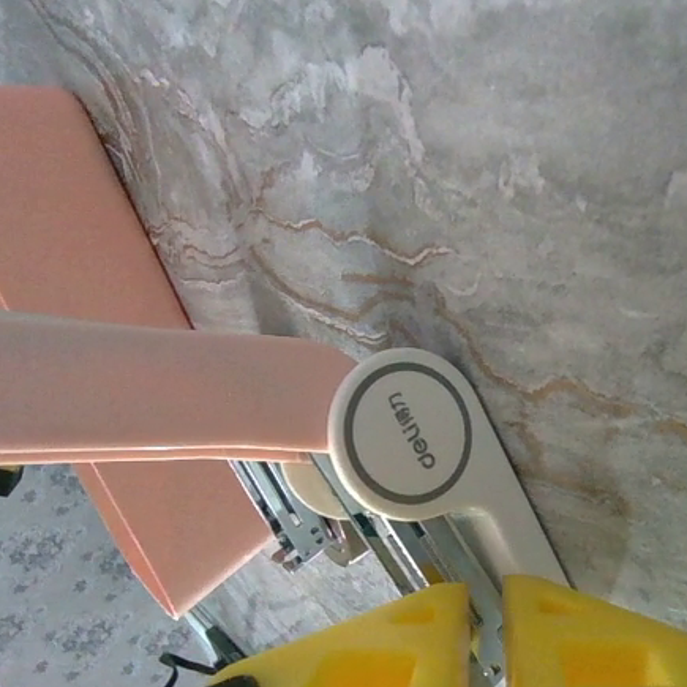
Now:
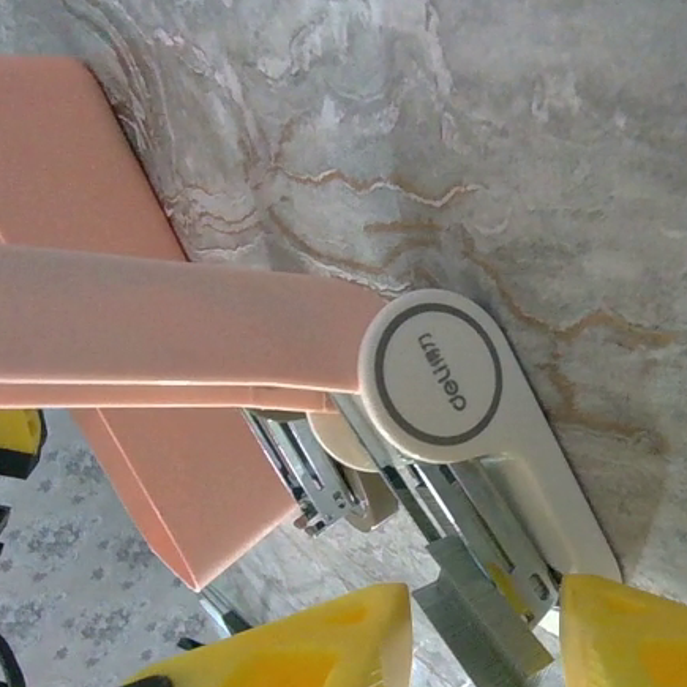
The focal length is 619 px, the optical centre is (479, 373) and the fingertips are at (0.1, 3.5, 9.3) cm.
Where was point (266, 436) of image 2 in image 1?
[245, 470]
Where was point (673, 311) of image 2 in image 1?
[633, 385]
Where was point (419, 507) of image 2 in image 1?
[390, 555]
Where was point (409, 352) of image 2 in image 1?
[379, 412]
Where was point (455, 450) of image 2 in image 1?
[423, 508]
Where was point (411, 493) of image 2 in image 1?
[382, 541]
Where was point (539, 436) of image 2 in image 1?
[508, 493]
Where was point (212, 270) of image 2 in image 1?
[204, 337]
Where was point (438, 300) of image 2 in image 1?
[409, 359]
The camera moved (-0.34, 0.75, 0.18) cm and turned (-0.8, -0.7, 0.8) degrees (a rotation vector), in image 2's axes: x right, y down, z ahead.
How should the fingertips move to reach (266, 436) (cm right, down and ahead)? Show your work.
Same point in image 1: (245, 470)
Lens distortion: small
With the camera's turn undone = (245, 470) rotated by (0.8, 0.7, -0.8) degrees = (255, 464)
Disparity in y = 464 - 436 = 28 px
Pixels from centre = 464 - 373 = 91 px
Depth = (focal length × move down - pixels from centre × move ahead) / disparity = (619 × 0.75 - 91 × 0.18) / 28 = (464.25 - 16.38) / 28 = 447.87 / 28 = 16.0 cm
Right of the camera = (x - centre x) × depth / focal length = (266 - 479) × 16.0 / 619 = -5.5 cm
Down from the camera = (y - centre y) × depth / focal length = (436 - 373) × 16.0 / 619 = 1.6 cm
From the fingertips = (right, down, depth) - fingertips = (-5.5, 1.6, 16.0) - (0.1, 3.5, 9.3) = (-5.6, -1.9, 6.7) cm
Between the fingers? no
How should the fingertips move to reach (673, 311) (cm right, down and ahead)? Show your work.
Same point in image 1: (633, 385)
Lens distortion: small
With the camera's turn undone = (633, 385) rotated by (0.8, 0.7, -0.8) degrees = (641, 374)
Disparity in y = 374 - 311 = 63 px
Pixels from centre = 374 - 373 = 1 px
Depth = (focal length × move down - pixels from centre × move ahead) / disparity = (619 × 0.75 - 1 × 0.18) / 63 = (464.25 - 0.18) / 63 = 464.07 / 63 = 7.4 cm
Right of the camera = (x - centre x) × depth / focal length = (673 - 479) × 7.4 / 619 = 2.3 cm
Down from the camera = (y - centre y) × depth / focal length = (311 - 373) × 7.4 / 619 = -0.7 cm
From the fingertips = (right, down, depth) - fingertips = (2.3, -0.7, 7.4) - (0.1, 3.5, 9.3) = (2.2, -4.2, -1.9) cm
Between the fingers? no
